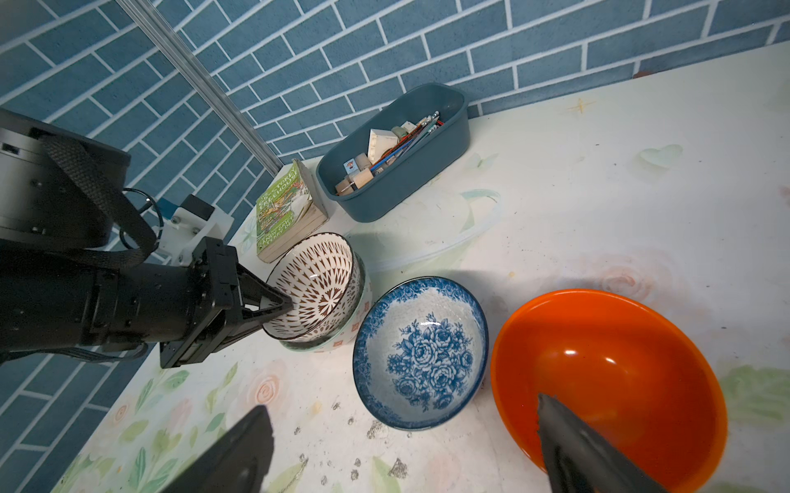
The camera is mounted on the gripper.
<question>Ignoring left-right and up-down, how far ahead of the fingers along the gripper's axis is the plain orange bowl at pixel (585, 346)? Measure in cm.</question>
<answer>9.4 cm.</answer>
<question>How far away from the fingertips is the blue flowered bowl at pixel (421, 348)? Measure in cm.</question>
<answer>17.9 cm.</answer>
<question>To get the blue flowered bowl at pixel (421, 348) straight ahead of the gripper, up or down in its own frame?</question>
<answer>Down.</answer>
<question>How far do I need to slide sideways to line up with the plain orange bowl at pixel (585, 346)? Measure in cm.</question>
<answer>Right by 13.7 cm.</answer>
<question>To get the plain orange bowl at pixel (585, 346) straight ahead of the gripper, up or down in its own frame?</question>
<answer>Down.</answer>
